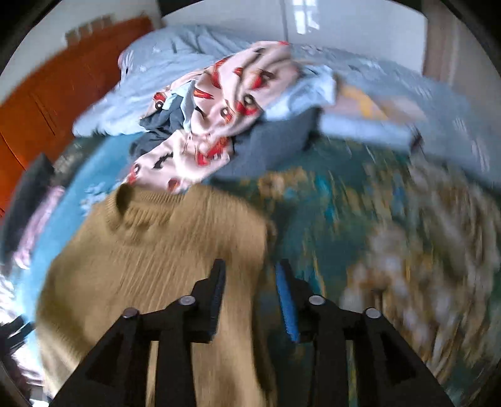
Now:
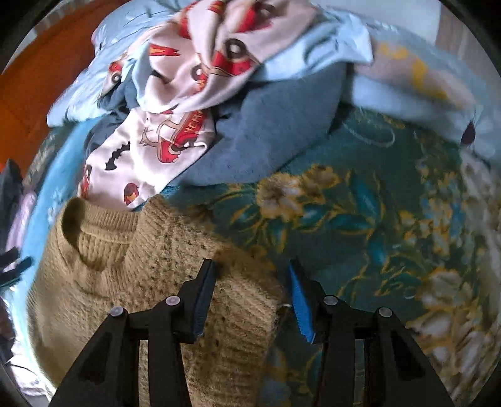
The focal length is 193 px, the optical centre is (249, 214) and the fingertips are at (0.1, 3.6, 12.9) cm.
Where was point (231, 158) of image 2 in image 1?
[243, 167]
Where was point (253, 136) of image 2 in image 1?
[257, 155]
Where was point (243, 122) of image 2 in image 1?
[251, 146]
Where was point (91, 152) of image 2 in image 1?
[139, 156]
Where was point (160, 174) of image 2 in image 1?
[197, 173]
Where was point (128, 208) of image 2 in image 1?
[172, 194]
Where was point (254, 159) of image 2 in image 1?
[257, 167]
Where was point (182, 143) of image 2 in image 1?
[212, 156]
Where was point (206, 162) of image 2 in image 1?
[228, 168]
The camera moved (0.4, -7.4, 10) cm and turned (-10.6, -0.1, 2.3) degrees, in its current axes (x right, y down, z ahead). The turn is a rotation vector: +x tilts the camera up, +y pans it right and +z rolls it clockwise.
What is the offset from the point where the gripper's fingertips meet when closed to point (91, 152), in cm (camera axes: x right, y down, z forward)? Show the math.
In image 1: (139, 156)
Lens distortion: too large to triangulate
Depth by eye ≈ 19.4 cm
Right of the camera ≈ -22.6 cm
Down from the camera ≈ -8.8 cm
From the fingertips = (right, down, depth) − fingertips = (-22.6, -8.8, 19.4) − (0.1, 3.6, 12.9) = (-22.7, -12.4, 6.5) cm
Between the fingers? no
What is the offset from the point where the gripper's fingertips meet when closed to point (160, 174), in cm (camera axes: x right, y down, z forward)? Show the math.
In image 1: (197, 173)
Lens distortion: small
Without the rotation = (197, 173) rotated by (10.6, 0.1, -2.3) degrees = (192, 136)
Disparity in y = 136 − 174 = -38 px
Pixels from centre = 136 − 214 = -78 px
Depth = (focal length × move down − pixels from centre × move ahead) / disparity = (193 × (-7.4) − (-78) × 10) / (-38) = (-1428.2 − (-780)) / (-38) = -648.2 / (-38) = 17.1 cm
Right of the camera ≈ -8.7 cm
Down from the camera ≈ -3.9 cm
From the fingertips = (right, down, depth) − fingertips = (-8.7, -3.9, 17.1) − (0.1, 3.6, 12.9) = (-8.8, -7.5, 4.2) cm
Between the fingers? no
